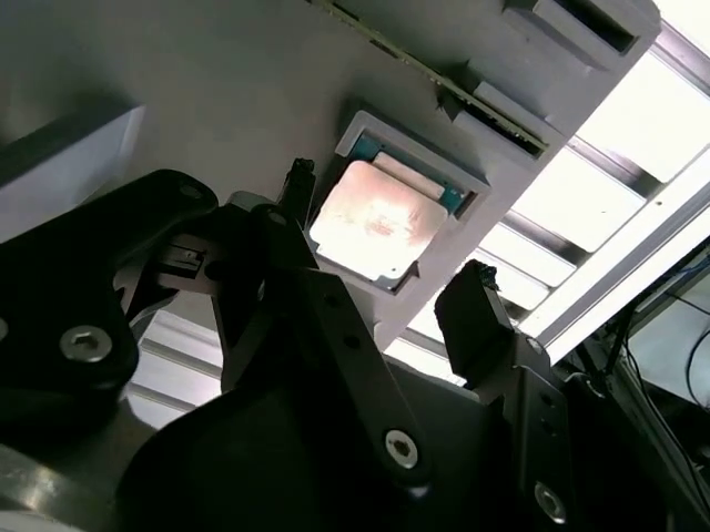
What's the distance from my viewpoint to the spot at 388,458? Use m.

0.060 m

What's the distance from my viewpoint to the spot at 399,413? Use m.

0.069 m

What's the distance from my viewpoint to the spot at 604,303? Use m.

0.214 m

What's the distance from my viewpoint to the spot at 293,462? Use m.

0.062 m

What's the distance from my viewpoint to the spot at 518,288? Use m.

0.212 m

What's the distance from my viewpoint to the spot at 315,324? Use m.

0.080 m

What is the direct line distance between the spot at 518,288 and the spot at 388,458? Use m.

0.170 m

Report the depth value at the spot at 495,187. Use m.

0.173 m

